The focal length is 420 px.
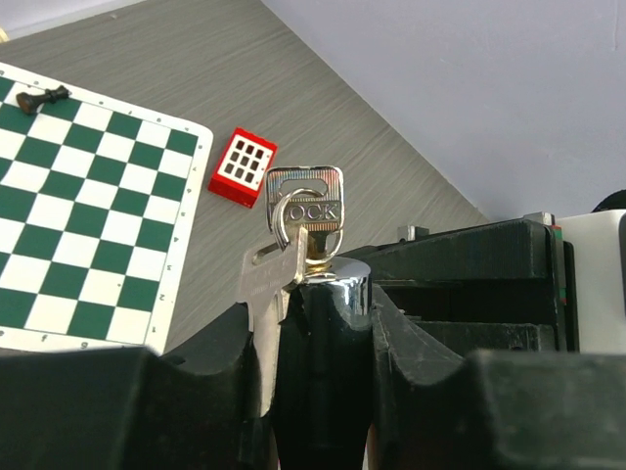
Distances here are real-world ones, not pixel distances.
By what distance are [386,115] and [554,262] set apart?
2.198ft

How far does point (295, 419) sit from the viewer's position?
0.094 metres

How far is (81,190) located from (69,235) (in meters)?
0.059

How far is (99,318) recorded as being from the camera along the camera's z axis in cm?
45.7

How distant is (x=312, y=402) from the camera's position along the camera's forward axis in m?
0.093

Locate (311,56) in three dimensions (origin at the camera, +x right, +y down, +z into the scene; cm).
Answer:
(-0.2, -32.8, 77.7)

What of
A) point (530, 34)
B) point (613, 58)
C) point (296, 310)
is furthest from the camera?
point (530, 34)

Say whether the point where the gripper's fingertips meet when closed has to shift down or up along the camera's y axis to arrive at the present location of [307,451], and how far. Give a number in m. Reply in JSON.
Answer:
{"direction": "down", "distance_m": 0.030}

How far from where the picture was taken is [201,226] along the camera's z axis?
548mm

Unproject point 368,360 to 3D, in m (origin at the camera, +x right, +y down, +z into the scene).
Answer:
(0.013, 0.029, 0.097)

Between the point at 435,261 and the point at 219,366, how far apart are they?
0.392 feet

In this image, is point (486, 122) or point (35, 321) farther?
point (486, 122)

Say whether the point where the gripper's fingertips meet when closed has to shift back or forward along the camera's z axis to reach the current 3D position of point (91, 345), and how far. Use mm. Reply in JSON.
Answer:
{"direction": "forward", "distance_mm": 294}

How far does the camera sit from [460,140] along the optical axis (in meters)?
0.756

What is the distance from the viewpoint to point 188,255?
1.721 feet

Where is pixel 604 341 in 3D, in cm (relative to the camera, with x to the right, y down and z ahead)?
(10.5, 3.8, 14.5)

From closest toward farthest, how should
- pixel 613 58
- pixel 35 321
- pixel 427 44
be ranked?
pixel 35 321, pixel 613 58, pixel 427 44

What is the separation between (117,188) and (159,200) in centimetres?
5.0

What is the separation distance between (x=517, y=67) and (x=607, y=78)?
123 mm

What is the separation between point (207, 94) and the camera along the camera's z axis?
25.40 inches

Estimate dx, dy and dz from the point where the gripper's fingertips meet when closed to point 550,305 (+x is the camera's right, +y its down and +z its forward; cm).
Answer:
(8.3, 0.8, 0.3)

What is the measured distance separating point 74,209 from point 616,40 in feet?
2.343

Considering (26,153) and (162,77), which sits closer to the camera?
(26,153)

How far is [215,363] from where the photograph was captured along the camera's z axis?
75mm

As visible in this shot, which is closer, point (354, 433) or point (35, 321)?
point (354, 433)

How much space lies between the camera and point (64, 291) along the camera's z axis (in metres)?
0.456

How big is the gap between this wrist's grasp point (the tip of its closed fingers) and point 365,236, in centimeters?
49.6
